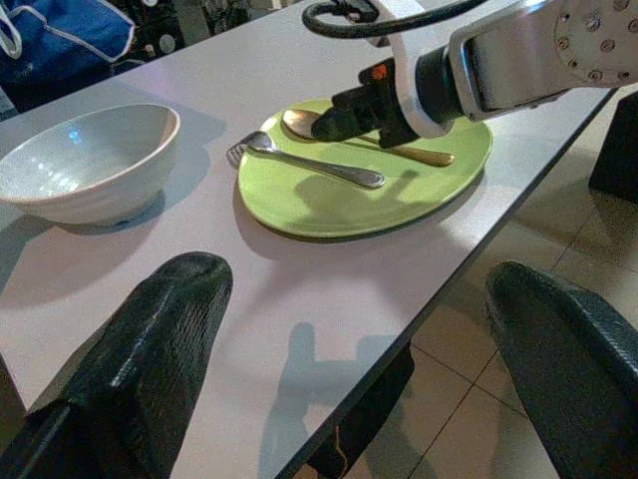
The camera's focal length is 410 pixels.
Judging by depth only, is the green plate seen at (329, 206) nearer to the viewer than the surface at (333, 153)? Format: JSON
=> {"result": true}
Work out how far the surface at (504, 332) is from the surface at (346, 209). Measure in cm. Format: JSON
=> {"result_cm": 23.3}
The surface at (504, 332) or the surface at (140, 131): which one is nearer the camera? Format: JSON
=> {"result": "surface at (504, 332)"}
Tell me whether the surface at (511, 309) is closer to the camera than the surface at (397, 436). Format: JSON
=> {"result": true}
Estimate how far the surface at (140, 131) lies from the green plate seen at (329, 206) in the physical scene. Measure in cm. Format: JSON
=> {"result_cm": 21.1}
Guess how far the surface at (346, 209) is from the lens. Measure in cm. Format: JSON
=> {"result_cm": 32.0}
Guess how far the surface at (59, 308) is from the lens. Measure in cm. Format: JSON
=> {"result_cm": 29.4}
